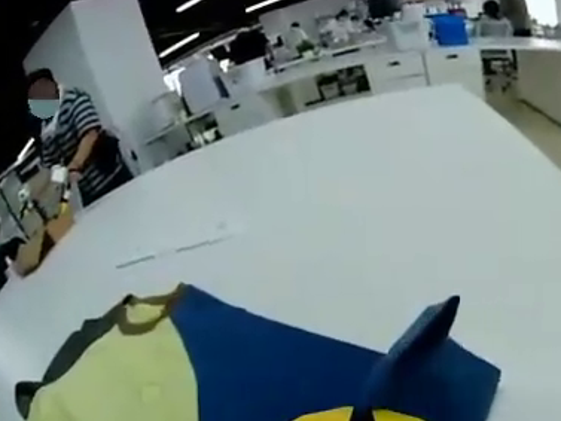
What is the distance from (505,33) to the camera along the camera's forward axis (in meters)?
2.28

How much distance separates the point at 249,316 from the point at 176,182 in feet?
1.95

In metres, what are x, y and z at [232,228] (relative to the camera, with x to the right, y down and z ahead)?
(-0.069, 0.024, 0.455)

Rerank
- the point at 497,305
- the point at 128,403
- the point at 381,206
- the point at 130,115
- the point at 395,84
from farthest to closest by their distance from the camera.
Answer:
the point at 130,115
the point at 395,84
the point at 381,206
the point at 128,403
the point at 497,305

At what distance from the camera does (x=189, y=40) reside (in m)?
5.03

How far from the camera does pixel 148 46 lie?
2.88 metres

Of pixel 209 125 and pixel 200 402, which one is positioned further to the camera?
pixel 209 125

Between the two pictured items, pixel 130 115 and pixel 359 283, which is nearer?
pixel 359 283

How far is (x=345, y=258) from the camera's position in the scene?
1.005ft

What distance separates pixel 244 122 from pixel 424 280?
7.429 ft

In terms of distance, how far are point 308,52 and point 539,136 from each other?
11.815ft

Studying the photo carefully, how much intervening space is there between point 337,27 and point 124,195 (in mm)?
4912

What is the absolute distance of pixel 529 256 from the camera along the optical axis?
0.21m

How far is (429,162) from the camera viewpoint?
15.79 inches

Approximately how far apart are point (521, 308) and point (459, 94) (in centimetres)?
62.4

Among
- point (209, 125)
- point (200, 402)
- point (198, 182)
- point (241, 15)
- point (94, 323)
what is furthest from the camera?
point (241, 15)

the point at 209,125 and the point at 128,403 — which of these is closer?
the point at 128,403

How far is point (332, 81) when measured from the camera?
4.34 metres

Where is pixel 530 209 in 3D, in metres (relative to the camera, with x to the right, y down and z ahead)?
(0.257, -0.012, 0.255)

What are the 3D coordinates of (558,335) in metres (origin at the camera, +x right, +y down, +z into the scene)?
(0.192, 0.083, 0.143)

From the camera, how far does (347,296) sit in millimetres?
263

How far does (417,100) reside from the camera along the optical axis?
26.24 inches

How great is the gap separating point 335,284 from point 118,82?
9.972 feet
